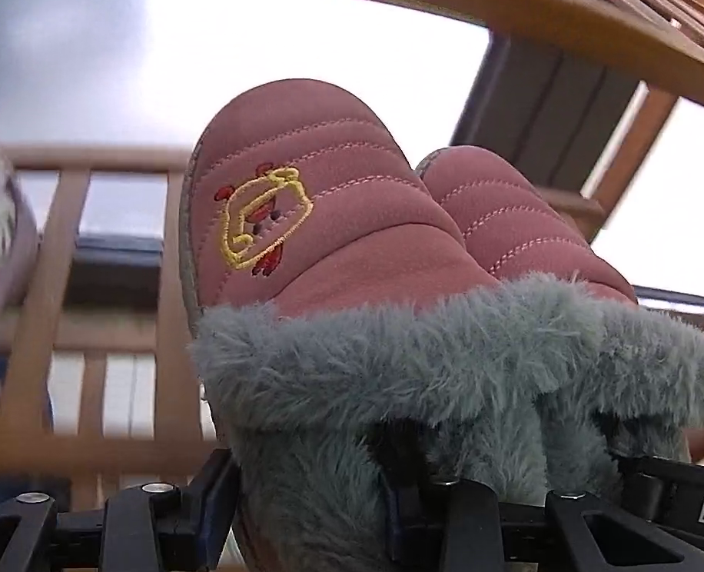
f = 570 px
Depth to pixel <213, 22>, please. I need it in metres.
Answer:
approximately 0.561 metres
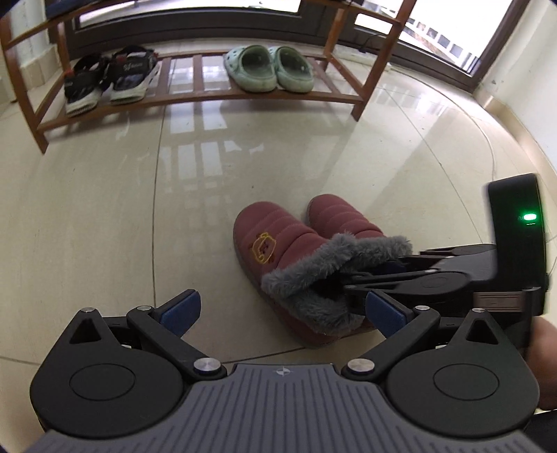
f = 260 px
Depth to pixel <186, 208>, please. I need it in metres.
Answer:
approximately 0.341 metres
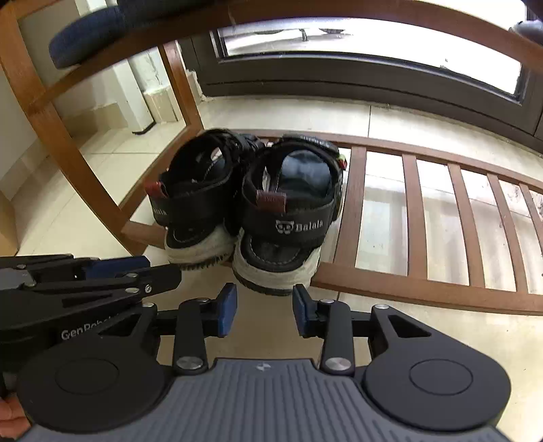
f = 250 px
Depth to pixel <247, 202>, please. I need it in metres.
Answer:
approximately 0.176 metres
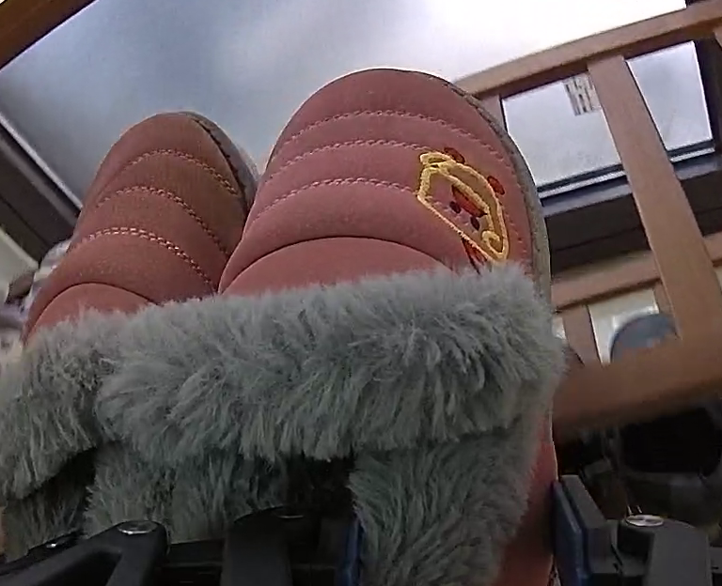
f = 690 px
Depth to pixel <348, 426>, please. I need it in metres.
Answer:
approximately 0.096 metres
